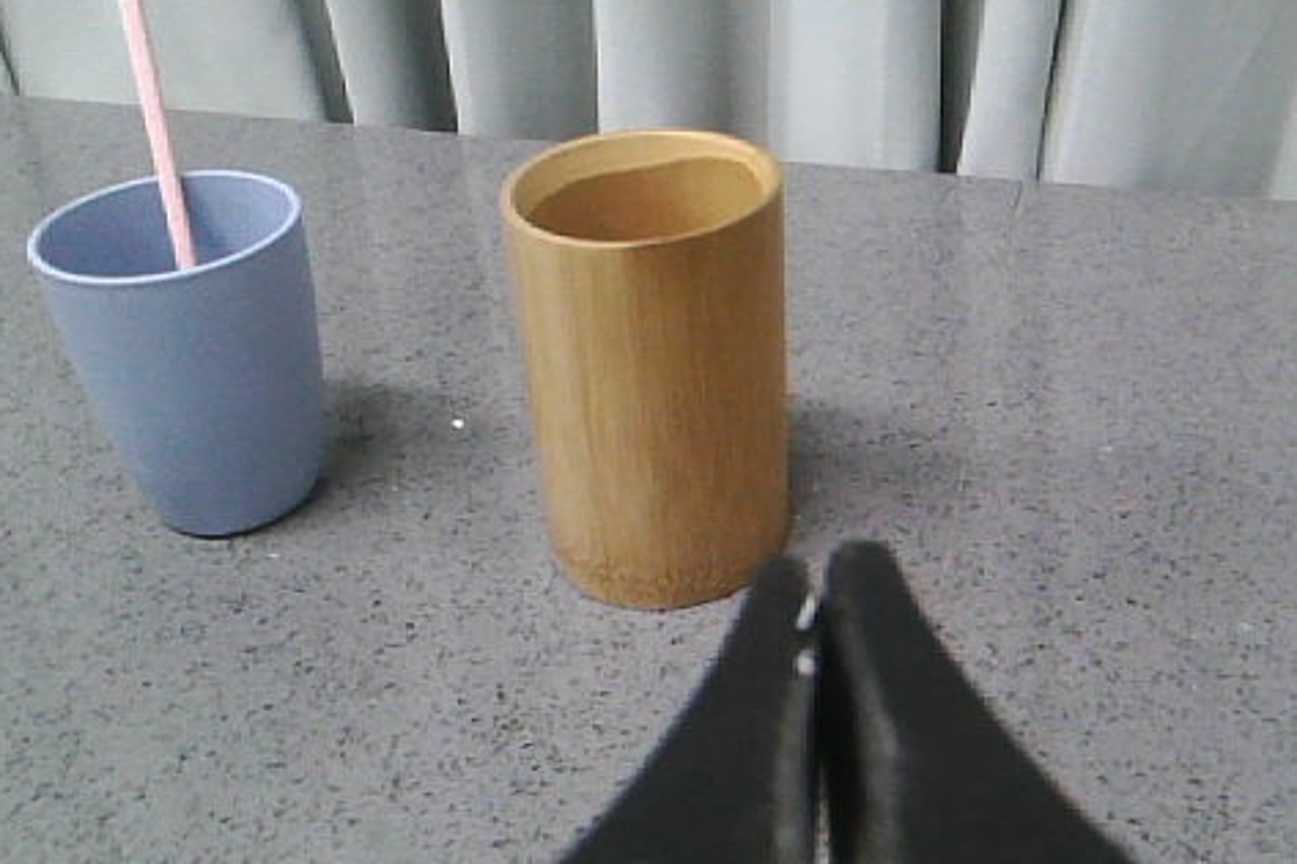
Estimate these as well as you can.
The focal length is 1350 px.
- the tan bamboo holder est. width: 7.4 cm.
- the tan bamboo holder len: 14.6 cm.
